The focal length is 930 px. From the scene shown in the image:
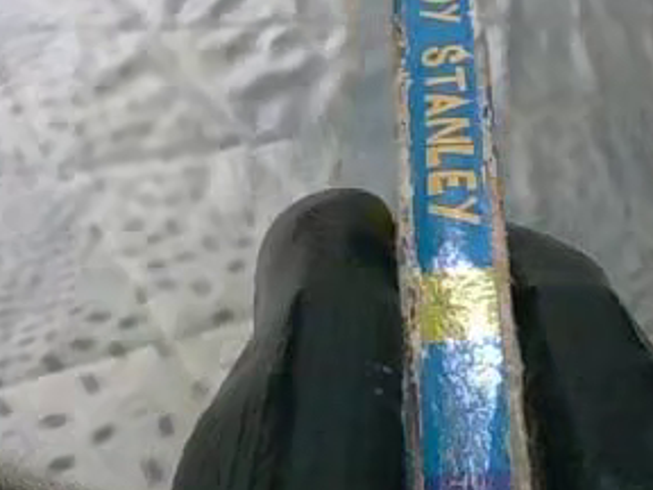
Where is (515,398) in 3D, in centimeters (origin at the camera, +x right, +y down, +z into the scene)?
(1.3, 1.1, 6.5)

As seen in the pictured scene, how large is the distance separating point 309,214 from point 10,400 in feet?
0.850

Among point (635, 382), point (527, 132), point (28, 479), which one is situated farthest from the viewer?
point (527, 132)

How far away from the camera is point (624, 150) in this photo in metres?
0.599

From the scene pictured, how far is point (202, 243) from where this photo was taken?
15.70 inches

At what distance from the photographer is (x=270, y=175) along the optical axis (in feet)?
1.476

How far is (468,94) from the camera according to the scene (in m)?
0.082

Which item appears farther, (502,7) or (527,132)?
(502,7)

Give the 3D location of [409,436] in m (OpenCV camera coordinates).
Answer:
(0.006, 0.013, 0.064)

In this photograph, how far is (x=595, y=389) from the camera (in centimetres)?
6.5

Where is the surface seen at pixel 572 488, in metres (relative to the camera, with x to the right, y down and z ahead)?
(0.016, 0.016, 0.061)

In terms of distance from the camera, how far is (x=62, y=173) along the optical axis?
15.84 inches

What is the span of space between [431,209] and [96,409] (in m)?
0.271

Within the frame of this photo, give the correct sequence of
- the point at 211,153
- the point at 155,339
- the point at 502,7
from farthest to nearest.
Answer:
the point at 502,7
the point at 211,153
the point at 155,339

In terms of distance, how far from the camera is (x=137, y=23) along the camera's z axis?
0.509 m

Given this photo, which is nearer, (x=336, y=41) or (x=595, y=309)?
(x=595, y=309)

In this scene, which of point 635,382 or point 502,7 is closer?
point 635,382

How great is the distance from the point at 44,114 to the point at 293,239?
37.2 centimetres

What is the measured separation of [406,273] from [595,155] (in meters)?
0.538

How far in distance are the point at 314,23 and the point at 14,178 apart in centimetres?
25.0

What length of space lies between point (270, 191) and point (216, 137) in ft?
0.142

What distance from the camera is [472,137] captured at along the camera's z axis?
8.0cm

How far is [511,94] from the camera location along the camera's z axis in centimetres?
60.1
